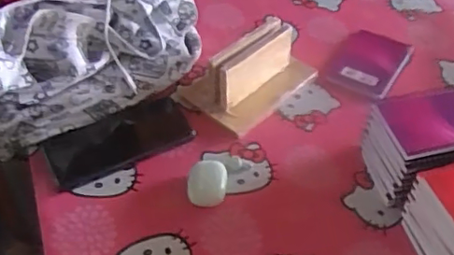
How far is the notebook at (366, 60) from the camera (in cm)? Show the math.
Edge pixels: (333, 49), (398, 76)
Actual size ≈ 10.1 cm
Size in pixels = sqrt((398 - 333)^2 + (76 - 49)^2) = 70 px
Focal length ≈ 560 px
Depth = focal length * actual size / size in pixels = 560 * 10.1 / 70 = 80.8 cm
